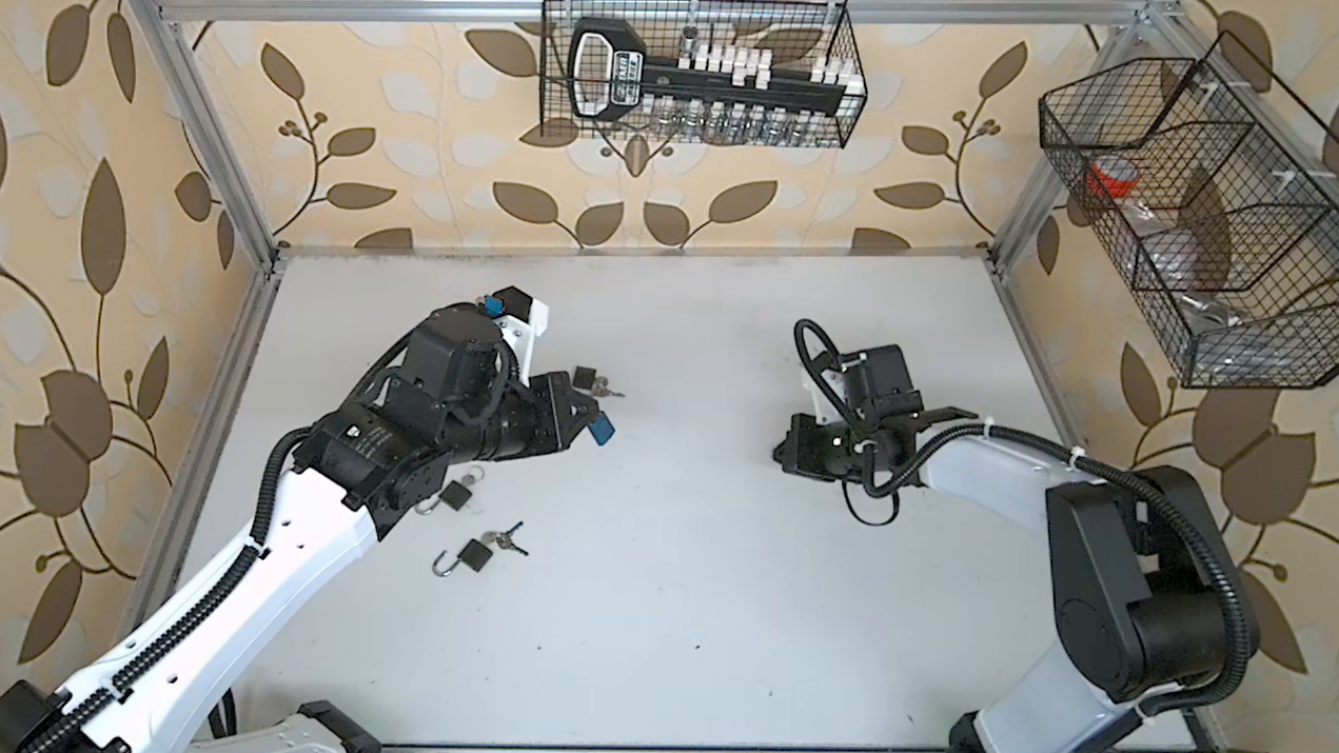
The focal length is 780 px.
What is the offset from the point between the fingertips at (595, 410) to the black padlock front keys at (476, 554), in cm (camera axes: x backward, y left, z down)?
-18.0, 13.9, 18.9
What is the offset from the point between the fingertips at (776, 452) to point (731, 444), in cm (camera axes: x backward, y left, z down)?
-2.8, 5.1, -0.5
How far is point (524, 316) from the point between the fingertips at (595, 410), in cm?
12.2
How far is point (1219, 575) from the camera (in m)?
0.435
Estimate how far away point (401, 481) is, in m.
0.514
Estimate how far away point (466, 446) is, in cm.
59.3
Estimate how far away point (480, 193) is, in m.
1.185
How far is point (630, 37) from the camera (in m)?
0.827
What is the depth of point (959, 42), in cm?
99.1
